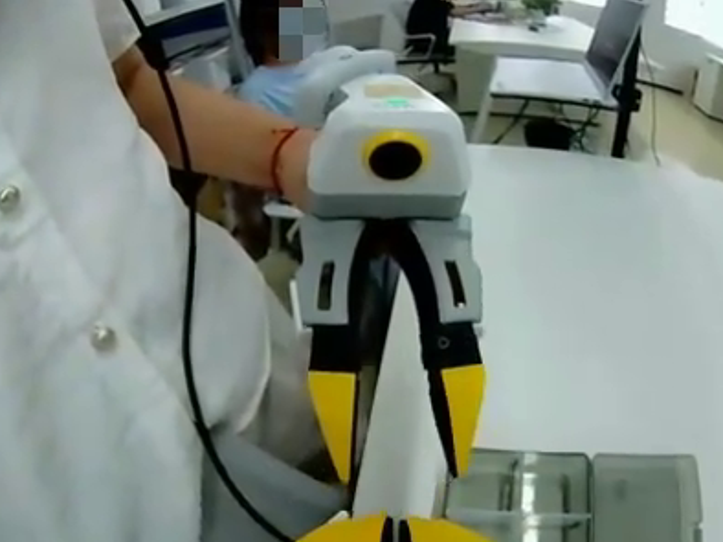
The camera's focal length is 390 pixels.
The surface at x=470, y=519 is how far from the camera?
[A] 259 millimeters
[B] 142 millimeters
[A]
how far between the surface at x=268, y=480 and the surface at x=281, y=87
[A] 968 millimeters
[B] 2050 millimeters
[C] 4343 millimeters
[A]
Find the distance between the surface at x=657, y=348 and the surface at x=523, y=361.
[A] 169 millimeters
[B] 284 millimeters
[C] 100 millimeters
[A]
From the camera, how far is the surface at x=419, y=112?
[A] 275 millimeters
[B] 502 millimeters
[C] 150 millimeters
[C]
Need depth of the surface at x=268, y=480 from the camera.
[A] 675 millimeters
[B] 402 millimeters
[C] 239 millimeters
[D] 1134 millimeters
[C]
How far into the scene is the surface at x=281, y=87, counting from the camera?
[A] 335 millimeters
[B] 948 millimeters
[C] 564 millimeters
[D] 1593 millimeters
[B]
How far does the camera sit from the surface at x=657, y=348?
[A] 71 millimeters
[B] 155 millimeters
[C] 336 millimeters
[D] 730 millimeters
[C]
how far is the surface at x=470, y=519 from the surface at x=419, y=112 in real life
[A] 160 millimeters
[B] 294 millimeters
[B]
